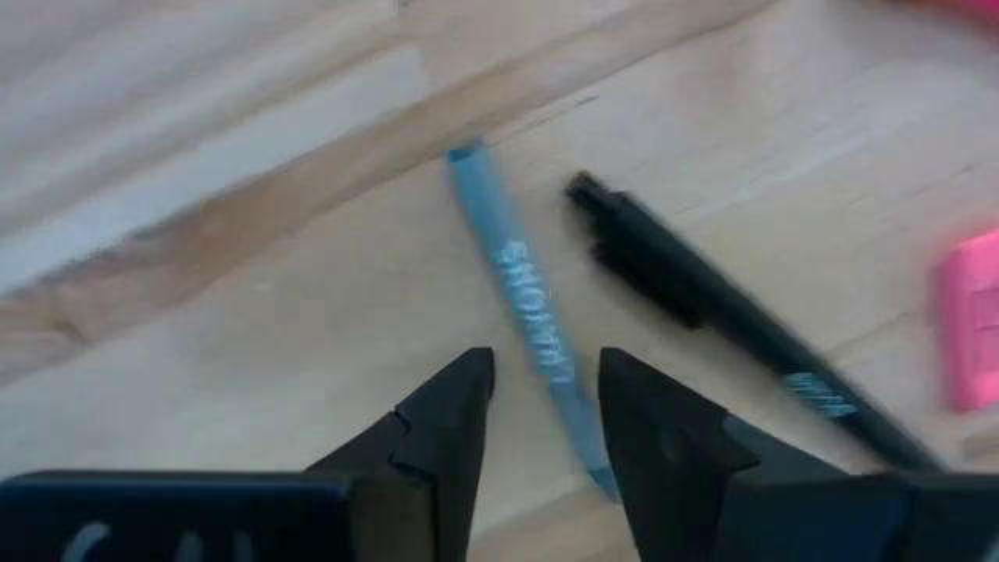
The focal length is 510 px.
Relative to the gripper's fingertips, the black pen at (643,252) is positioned 16 millimetres to the right, 29 millimetres up and 6 millimetres back.
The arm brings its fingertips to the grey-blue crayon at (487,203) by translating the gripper 13 millimetres to the left, 38 millimetres up and 6 millimetres back.
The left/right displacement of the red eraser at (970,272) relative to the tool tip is 89 millimetres to the right.
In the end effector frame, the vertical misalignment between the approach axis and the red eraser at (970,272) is 22 millimetres up.
